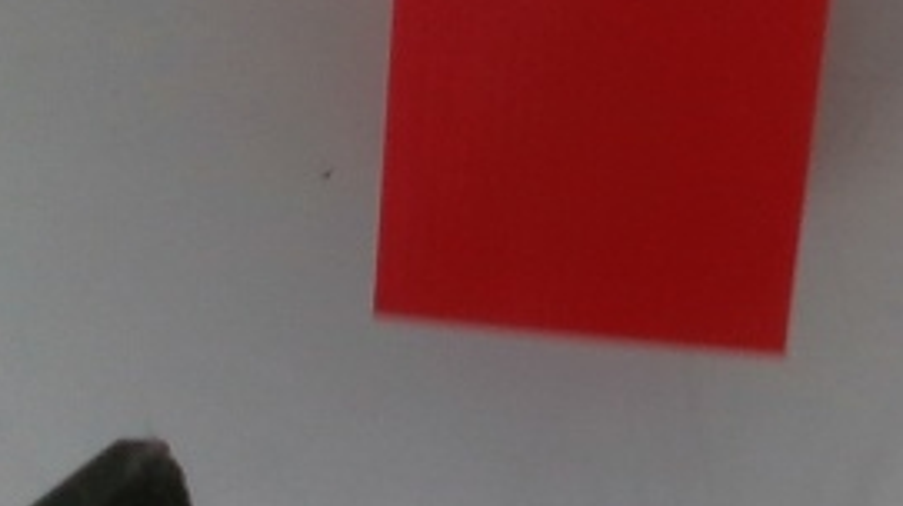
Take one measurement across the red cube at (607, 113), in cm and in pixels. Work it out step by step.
Real span ≈ 4.6 cm
Endpoints: (390, 92), (811, 134)
Apparent span = √((811 − 390)² + (134 − 92)²) = 423 px
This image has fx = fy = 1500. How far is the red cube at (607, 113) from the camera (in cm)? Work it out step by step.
Distance = focal length × real span / apparent span = 1500 × 4.6 / 423 = 16.3 cm
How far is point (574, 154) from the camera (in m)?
0.165
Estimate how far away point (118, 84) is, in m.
0.218
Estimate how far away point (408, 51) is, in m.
0.162
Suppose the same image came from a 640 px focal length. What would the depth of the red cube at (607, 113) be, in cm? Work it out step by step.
Distance = focal length × real span / apparent span = 640 × 4.6 / 423 = 7.0 cm
